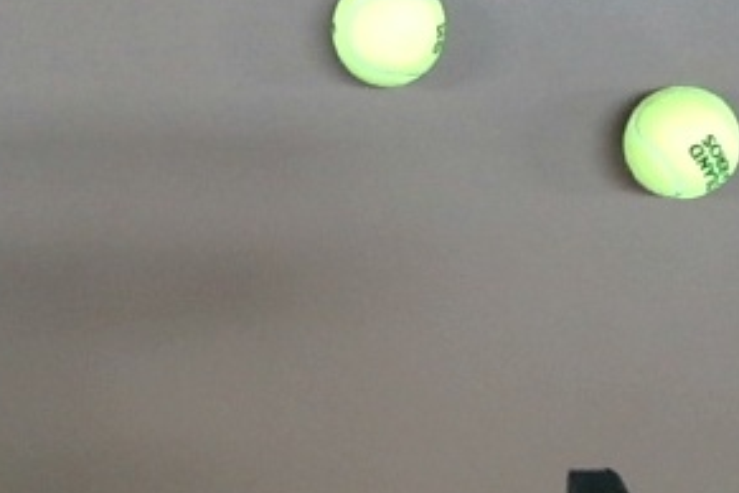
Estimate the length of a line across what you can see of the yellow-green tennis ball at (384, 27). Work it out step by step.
Actual span: about 6.4 cm
Edges: (333, 27), (443, 27)
Span in the image = 443 - 333 = 110 px
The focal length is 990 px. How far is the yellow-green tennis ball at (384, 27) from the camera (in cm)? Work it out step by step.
Distance from the camera = focal length * actual span / span in the image = 990 * 6.4 / 110 = 57.6 cm
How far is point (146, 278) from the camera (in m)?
0.651
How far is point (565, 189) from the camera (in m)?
0.632
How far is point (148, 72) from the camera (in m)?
0.631
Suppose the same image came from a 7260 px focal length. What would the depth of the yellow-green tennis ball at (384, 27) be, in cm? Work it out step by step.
Distance from the camera = focal length * actual span / span in the image = 7260 * 6.4 / 110 = 422.4 cm
